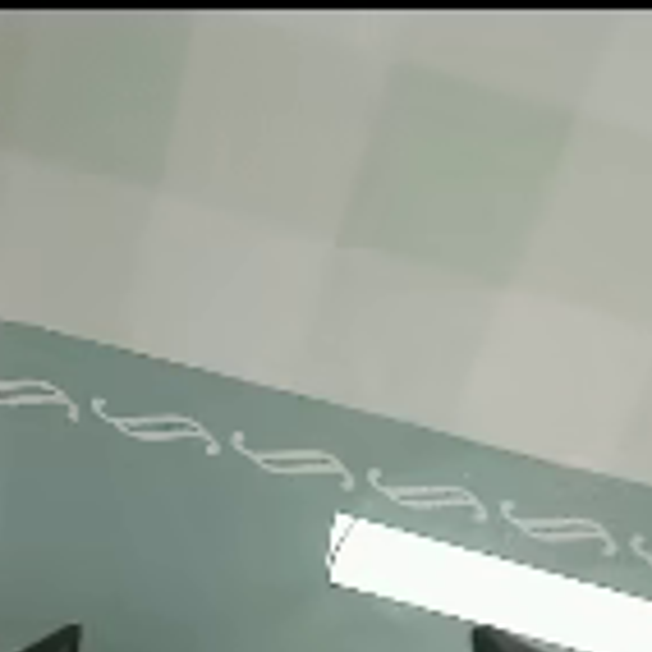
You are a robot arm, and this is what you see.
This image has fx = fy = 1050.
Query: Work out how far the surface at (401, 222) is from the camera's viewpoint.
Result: 246 millimeters
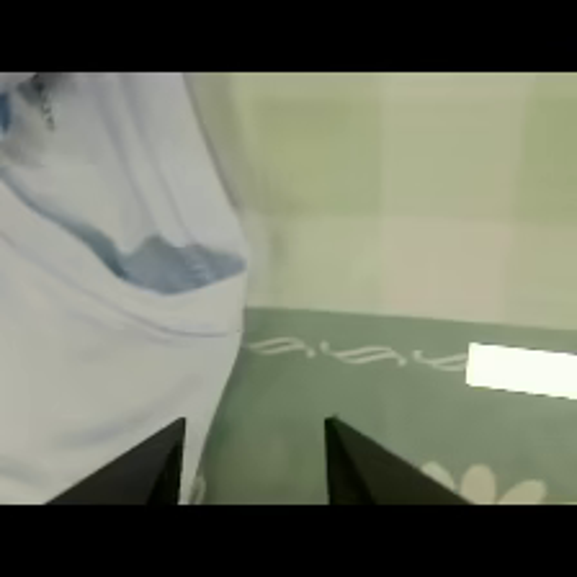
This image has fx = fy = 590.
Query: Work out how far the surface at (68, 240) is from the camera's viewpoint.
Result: 247 millimeters
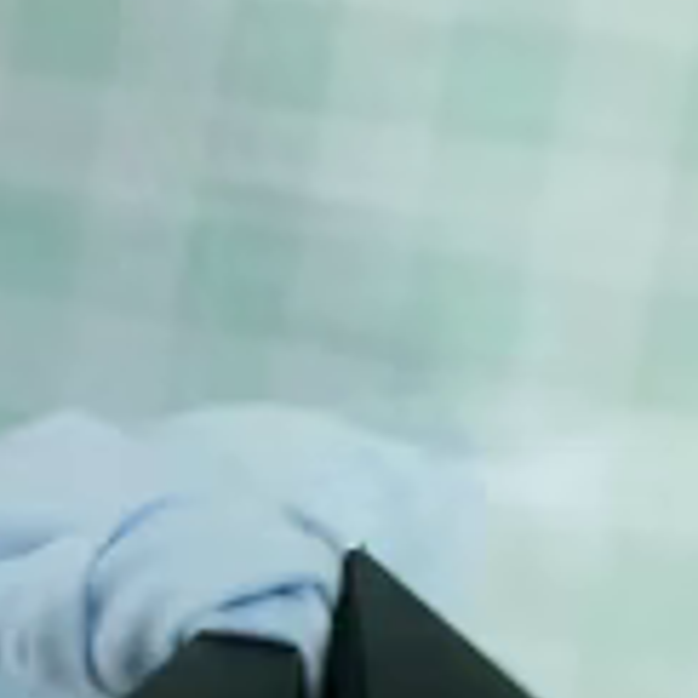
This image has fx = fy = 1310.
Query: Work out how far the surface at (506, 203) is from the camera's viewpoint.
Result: 452 millimeters
